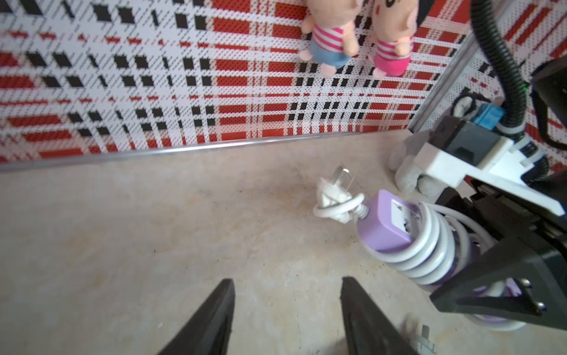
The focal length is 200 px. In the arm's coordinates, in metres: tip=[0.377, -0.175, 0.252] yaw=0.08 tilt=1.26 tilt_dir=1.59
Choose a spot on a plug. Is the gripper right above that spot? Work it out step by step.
Plug: pixel (332, 190)
Where the gripper would land: (255, 353)
Error right in the picture ≈ 0.047 m
Error up in the picture ≈ 0.086 m
Picture right, in the arm's axes = (cos(yaw), sin(yaw)) = (cos(0.08), sin(0.08)) = (0.997, 0.080)
Picture up, in the arm's axes = (-sin(yaw), cos(yaw)) = (-0.080, 0.997)
Move = error right × picture right + error up × picture up = 0.047 × (0.997, 0.080) + 0.086 × (-0.080, 0.997) = (0.040, 0.090) m
Target = tip + move = (0.377, -0.175) + (0.040, 0.090) = (0.417, -0.085) m
Length of the move = √(0.040² + 0.090²) = 0.098 m
Lined up (within 0.02 m)? 0.098 ≥ 0.02, so no
